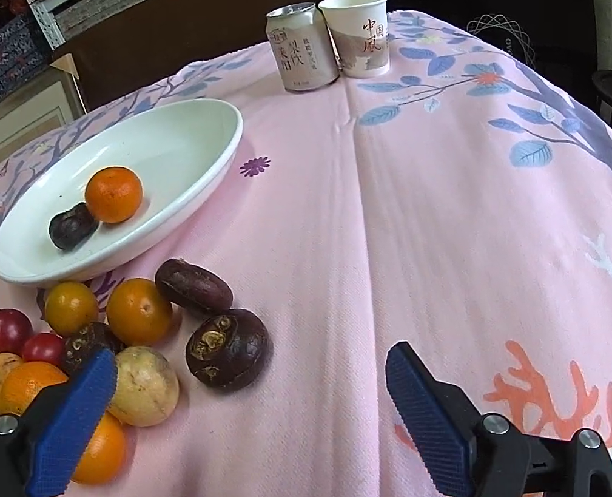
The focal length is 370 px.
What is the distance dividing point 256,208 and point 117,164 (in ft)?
0.688

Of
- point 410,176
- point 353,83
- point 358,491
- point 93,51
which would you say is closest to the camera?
point 358,491

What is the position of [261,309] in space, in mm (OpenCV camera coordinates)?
(-23, 32, 195)

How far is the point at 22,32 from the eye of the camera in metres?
0.900

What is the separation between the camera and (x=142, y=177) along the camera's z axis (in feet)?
1.072

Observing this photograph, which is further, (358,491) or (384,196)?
(384,196)

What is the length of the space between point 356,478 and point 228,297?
107 mm

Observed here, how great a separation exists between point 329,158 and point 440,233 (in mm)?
115

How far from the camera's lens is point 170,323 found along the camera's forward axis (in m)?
0.188

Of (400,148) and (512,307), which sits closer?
(512,307)

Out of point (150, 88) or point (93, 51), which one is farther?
point (93, 51)

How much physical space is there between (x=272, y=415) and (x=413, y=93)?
0.952 ft

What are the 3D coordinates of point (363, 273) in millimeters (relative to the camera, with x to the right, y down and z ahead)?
(30, 13, 195)

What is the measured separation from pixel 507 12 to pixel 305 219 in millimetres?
1173

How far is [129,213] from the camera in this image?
0.269 metres

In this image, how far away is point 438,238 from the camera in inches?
7.71

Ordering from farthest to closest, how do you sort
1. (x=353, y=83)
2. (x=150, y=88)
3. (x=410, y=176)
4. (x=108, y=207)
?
(x=150, y=88) > (x=353, y=83) > (x=108, y=207) > (x=410, y=176)

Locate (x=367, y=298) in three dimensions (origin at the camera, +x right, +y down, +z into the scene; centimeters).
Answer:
(3.1, 2.5, 18.4)

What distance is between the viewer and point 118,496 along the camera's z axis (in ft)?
0.432

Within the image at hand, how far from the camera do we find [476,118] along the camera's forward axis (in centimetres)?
25.3

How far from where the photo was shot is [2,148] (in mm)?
1032

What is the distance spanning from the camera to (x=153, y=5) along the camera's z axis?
2.962 ft

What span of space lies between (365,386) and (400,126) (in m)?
0.206
